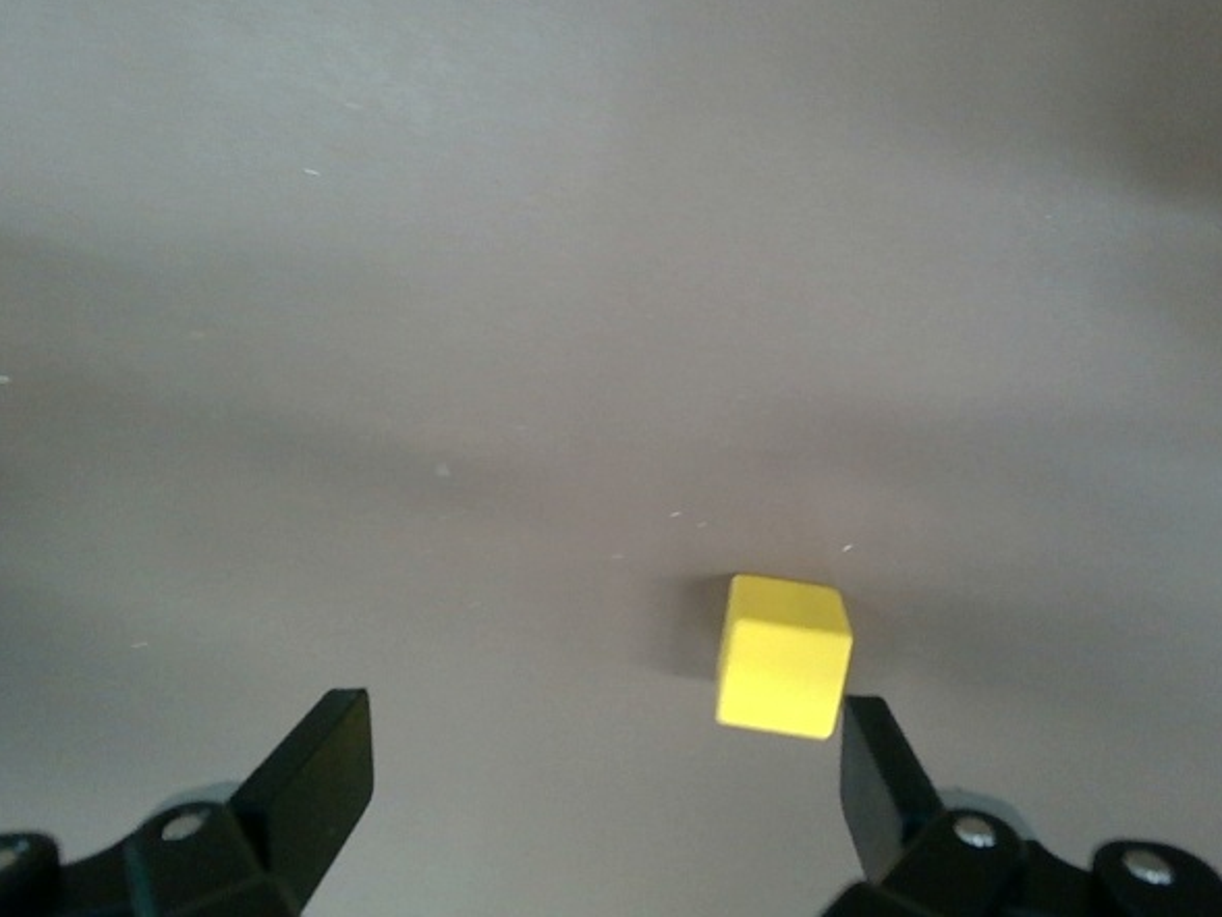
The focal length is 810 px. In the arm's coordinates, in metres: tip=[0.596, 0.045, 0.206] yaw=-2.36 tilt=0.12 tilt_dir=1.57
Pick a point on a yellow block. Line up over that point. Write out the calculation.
Yellow block: at (789, 654)
Where the gripper would land: (677, 462)
Error right in the image ≈ 0.048 m
Error up in the image ≈ -0.070 m
Image right, in the arm's axes = (cos(yaw), sin(yaw)) = (cos(-2.36), sin(-2.36)) = (-0.710, -0.704)
Image up, in the arm's axes = (-sin(yaw), cos(yaw)) = (0.704, -0.710)
Move = error right * image right + error up * image up = 0.048 * (-0.710, -0.704) + (-0.070) * (0.704, -0.710) = (-0.083, 0.016) m
Goal = tip + move = (0.596, 0.045) + (-0.083, 0.016) = (0.513, 0.061) m
Length of the move = sqrt((-0.083)^2 + 0.016^2) = 0.085 m
Lined up to begin with (within 0.02 m)? 0.085 >= 0.02, so no
